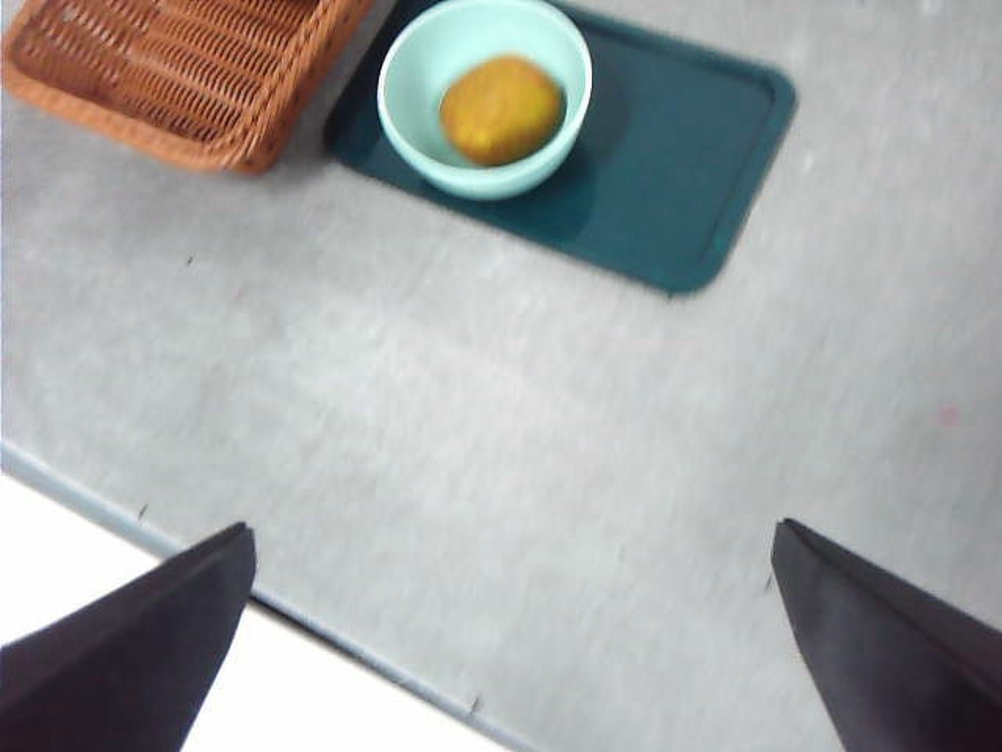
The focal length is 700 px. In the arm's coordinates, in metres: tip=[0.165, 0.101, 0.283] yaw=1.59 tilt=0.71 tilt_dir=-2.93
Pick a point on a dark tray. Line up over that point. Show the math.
Dark tray: at (648, 199)
Going straight down, the gripper lands at: (593, 591)
Offset right in the image ≈ 0.039 m
Offset up in the image ≈ 0.224 m
Image right, in the arm's axes = (cos(yaw), sin(yaw)) = (cos(1.59), sin(1.59)) = (-0.019, 1.000)
Image up, in the arm's axes = (-sin(yaw), cos(yaw)) = (-1.000, -0.019)
Move = offset right × image right + offset up × image up = 0.039 × (-0.019, 1.000) + 0.224 × (-1.000, -0.019) = (-0.225, 0.035) m
Target = tip + move = (0.165, 0.101) + (-0.225, 0.035) = (-0.060, 0.136) m
Length of the move = √((-0.225)² + 0.035²) = 0.228 m
Lined up already (within 0.02 m)? 0.228 ≥ 0.02, so no
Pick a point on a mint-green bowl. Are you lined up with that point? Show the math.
Mint-green bowl: at (457, 35)
Going straight down, the gripper lands at: (593, 591)
Offset right in the image ≈ -0.070 m
Offset up in the image ≈ 0.315 m
Image right, in the arm's axes = (cos(yaw), sin(yaw)) = (cos(1.59), sin(1.59)) = (-0.019, 1.000)
Image up, in the arm's axes = (-sin(yaw), cos(yaw)) = (-1.000, -0.019)
Move = offset right × image right + offset up × image up = -0.070 × (-0.019, 1.000) + 0.315 × (-1.000, -0.019) = (-0.314, -0.076) m
Target = tip + move = (0.165, 0.101) + (-0.314, -0.076) = (-0.149, 0.025) m
Length of the move = √((-0.314)² + (-0.076)²) = 0.323 m
Lined up (within 0.02 m)? 0.323 ≥ 0.02, so no
